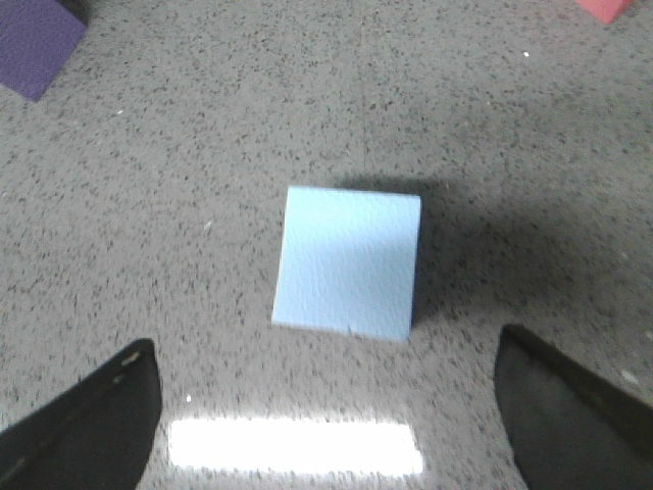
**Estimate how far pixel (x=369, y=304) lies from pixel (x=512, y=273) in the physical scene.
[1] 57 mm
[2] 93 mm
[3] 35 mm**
2

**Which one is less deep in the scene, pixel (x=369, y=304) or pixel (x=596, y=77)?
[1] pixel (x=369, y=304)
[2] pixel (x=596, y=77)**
1

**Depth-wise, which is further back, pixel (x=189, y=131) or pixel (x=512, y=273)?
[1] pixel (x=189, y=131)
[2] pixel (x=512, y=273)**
1

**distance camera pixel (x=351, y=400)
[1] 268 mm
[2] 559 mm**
1

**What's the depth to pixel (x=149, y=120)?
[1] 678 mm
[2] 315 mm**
2

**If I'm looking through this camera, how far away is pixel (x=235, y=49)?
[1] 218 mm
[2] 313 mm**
2

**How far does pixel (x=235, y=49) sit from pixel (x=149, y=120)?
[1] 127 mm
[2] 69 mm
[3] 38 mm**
2

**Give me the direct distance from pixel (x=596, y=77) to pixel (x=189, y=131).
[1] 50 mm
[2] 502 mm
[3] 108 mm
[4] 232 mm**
4

